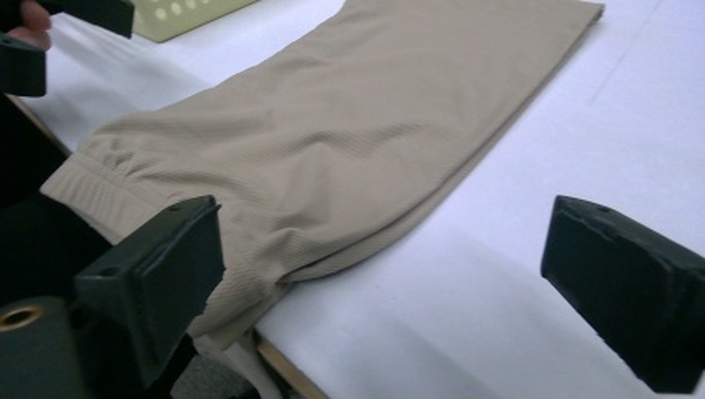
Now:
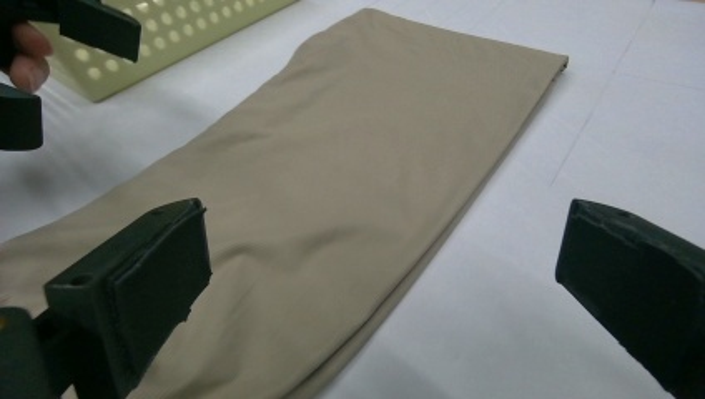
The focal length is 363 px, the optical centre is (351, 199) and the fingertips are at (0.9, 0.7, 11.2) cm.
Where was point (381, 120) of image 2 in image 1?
[432, 53]
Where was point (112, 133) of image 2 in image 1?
[178, 63]
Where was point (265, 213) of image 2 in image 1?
[337, 115]
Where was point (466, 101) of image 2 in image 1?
[509, 39]
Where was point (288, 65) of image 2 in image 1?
[341, 9]
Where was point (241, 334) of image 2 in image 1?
[329, 194]
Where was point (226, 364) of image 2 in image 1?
[319, 210]
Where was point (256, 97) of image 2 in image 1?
[316, 33]
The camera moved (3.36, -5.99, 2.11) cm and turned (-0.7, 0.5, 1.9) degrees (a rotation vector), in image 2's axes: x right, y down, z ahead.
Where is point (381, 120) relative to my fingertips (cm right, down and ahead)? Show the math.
In image 1: (432, 53)
Lens distortion: small
With the camera's turn undone = (432, 53) rotated by (0.7, -0.5, -1.9) degrees = (424, 46)
Disparity in y = 46 - 120 = -74 px
Pixels from centre = 46 - 199 = -153 px
Depth = (focal length × move down - pixels from centre × move ahead) / disparity = (363 × (-5.99) - (-153) × 2.11) / (-74) = (-2174.37 - (-322.83)) / (-74) = -1851.54 / (-74) = 25.0 cm
Right of the camera = (x - centre x) × depth / focal length = (381 - 351) × 25.0 / 363 = 2.1 cm
Down from the camera = (y - centre y) × depth / focal length = (120 - 199) × 25.0 / 363 = -5.4 cm
Offset = (right, down, depth) - fingertips = (2.1, -5.4, 25.0) - (0.9, 0.7, 11.2) = (1.2, -6.1, 13.8) cm
Between the fingers? no
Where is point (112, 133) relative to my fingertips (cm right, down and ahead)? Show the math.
In image 1: (178, 63)
Lens distortion: small
With the camera's turn undone = (178, 63) rotated by (0.7, -0.5, -1.9) degrees = (169, 63)
Disparity in y = 63 - 133 = -70 px
Pixels from centre = 63 - 199 = -136 px
Depth = (focal length × move down - pixels from centre × move ahead) / disparity = (363 × (-5.99) - (-136) × 2.11) / (-70) = (-2174.37 - (-286.96)) / (-70) = -1887.41 / (-70) = 27.0 cm
Right of the camera ≈ -18.1 cm
Down from the camera ≈ -4.9 cm
Offset = (right, down, depth) - fingertips = (-18.1, -4.9, 27.0) - (0.9, 0.7, 11.2) = (-19.0, -5.6, 15.8) cm
Between the fingers? no
